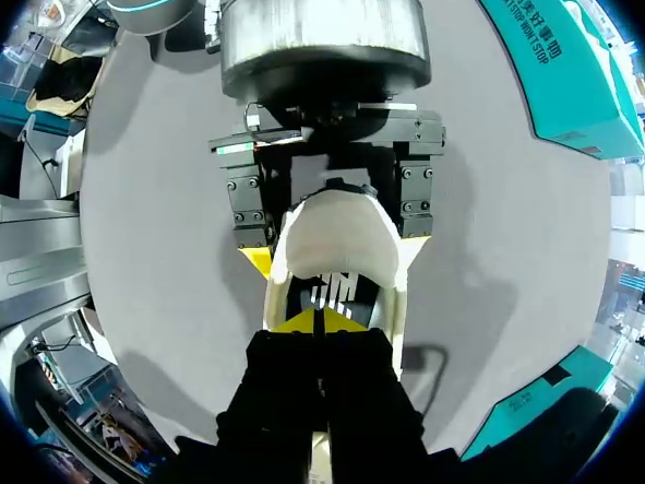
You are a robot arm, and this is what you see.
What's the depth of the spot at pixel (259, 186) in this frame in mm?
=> 128 mm
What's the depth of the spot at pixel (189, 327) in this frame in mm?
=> 207 mm
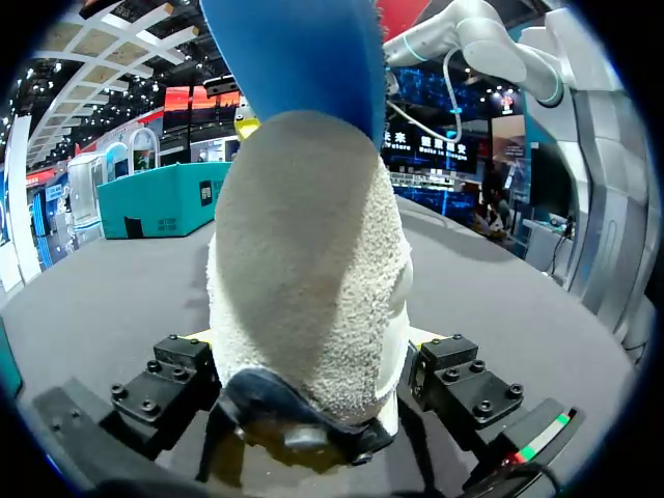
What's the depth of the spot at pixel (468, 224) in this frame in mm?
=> 2685 mm
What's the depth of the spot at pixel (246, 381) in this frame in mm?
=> 44 mm
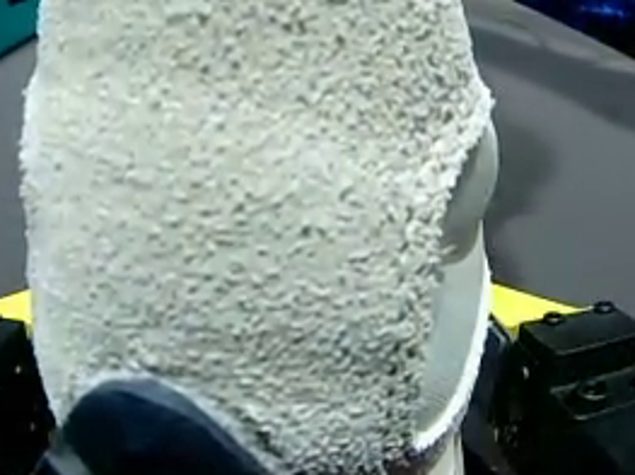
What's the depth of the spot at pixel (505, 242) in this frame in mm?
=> 189 mm
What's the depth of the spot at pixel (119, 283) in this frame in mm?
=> 52 mm
